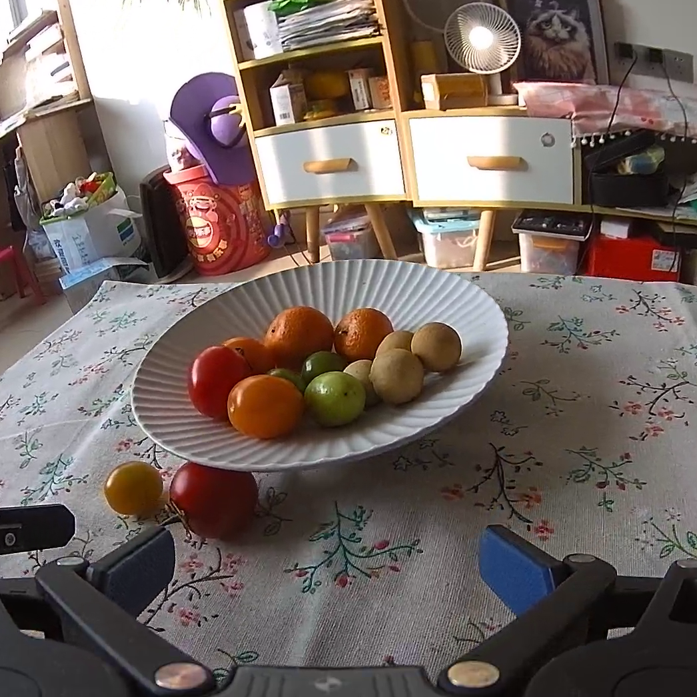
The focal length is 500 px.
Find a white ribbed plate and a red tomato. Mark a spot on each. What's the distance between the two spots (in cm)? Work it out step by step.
White ribbed plate: pixel (416, 294), depth ~ 31.5 cm
Red tomato: pixel (216, 367), depth ~ 24.3 cm
Difference in the image plane ~ 12.6 cm
Depth difference = 31.5 - 24.3 = 7.2 cm
Total distance = sqrt(difference in the image plane**2 + depth difference**2) = sqrt(12.6**2 + 7.2**2) = 14.5 cm
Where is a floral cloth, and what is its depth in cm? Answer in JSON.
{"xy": [646, 427], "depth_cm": 22.1}
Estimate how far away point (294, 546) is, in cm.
21.3
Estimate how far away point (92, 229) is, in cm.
140.4
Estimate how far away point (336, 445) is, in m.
0.212
